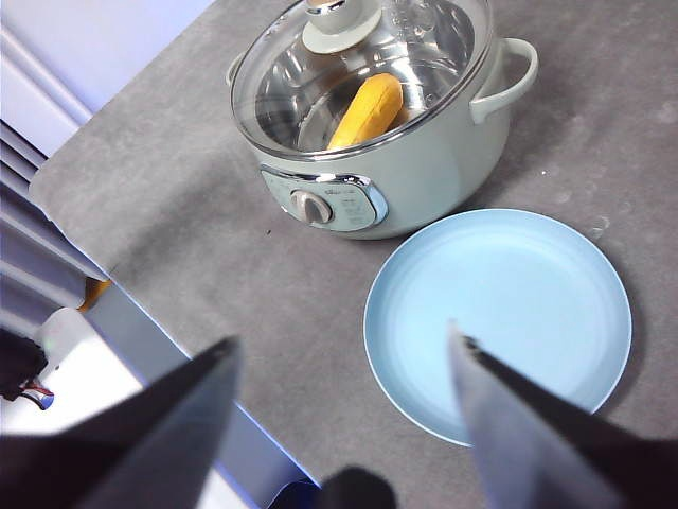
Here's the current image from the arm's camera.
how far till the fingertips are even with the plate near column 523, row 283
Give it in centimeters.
24.7
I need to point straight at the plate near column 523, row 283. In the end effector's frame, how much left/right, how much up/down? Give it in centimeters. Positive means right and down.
(+14.7, +9.6)
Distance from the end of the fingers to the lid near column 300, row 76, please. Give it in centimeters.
42.6
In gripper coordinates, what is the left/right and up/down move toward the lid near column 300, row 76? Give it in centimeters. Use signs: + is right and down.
(-4.8, -6.3)
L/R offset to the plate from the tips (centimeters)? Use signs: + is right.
+14.7
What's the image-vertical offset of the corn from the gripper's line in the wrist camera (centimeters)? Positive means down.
-3.7
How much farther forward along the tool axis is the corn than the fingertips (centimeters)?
36.3
